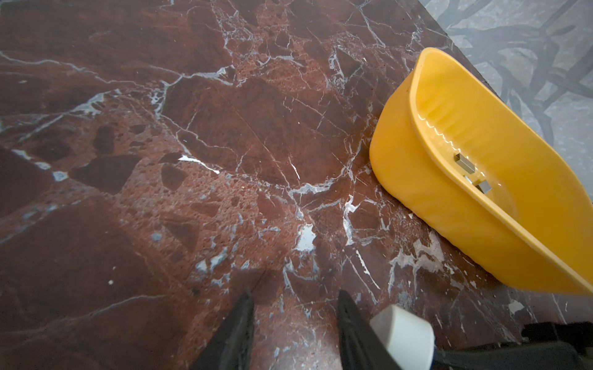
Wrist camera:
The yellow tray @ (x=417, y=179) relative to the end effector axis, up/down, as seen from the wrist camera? Moving 0.017 metres up aligns it.
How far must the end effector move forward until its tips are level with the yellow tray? Approximately 0.087 metres.
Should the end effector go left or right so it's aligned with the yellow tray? Right, no doubt.
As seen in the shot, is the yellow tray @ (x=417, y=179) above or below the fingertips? The yellow tray @ (x=417, y=179) appears above the fingertips in the shot.
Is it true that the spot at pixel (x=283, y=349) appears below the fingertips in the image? Yes.
